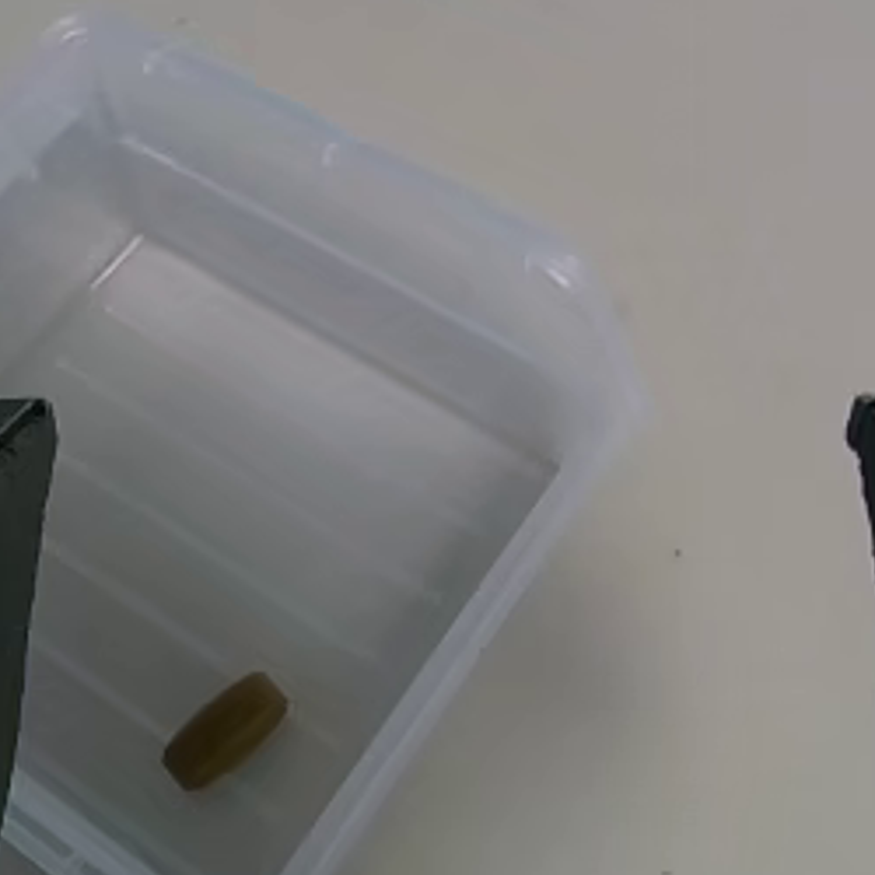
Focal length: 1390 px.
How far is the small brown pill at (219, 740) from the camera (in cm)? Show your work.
True span: about 2.0 cm
Edges: (177, 783), (276, 684)
Span in pixels = sqrt((276 - 177)^2 + (783 - 684)^2) = 140 px
Depth = focal length * true span / span in pixels = 1390 * 2.0 / 140 = 19.9 cm
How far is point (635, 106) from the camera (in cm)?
27.3
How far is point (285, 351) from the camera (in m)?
0.25
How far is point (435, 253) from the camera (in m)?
0.24
